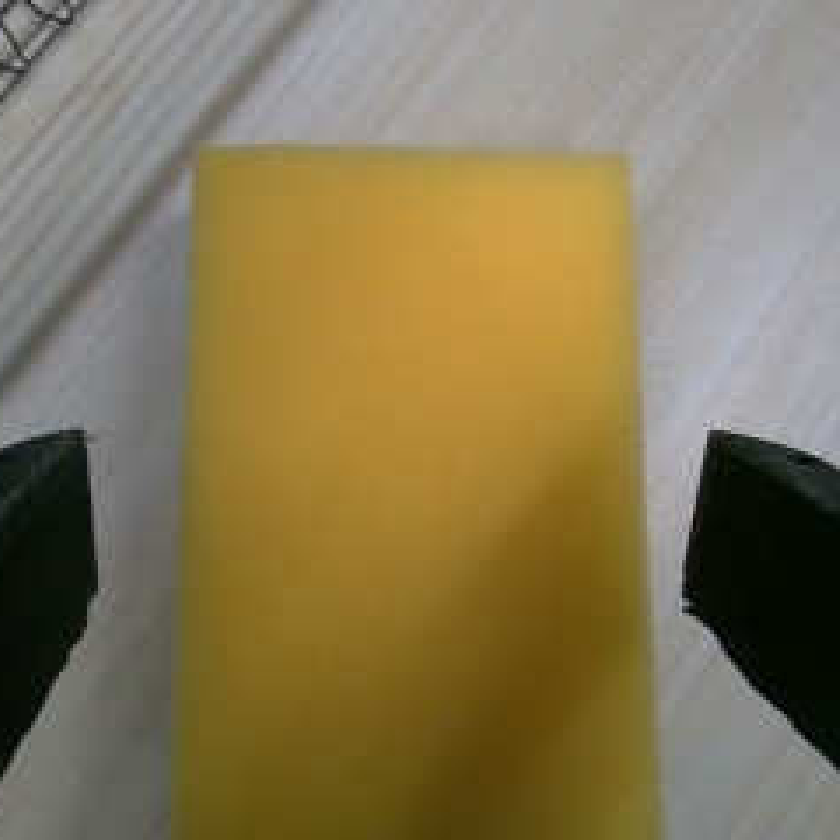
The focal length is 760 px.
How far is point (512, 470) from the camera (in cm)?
11.2
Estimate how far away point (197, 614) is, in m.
0.109
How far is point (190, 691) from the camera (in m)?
0.108
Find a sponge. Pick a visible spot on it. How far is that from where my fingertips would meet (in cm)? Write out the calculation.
Where the fingertips would meet: at (390, 470), depth: about 11.4 cm
Sponge: at (418, 351), depth: about 11.4 cm
Forward = object depth - fingertip depth = 11.4 - 11.4 = 0.0 cm
Right of the fingertips: about 0.4 cm
Down from the fingertips: about -1.8 cm
Straight-line distance = sqrt(forward^2 + right^2 + down^2) = sqrt(0.0^2 + 0.4^2 + (-1.8)^2) = 1.8 cm
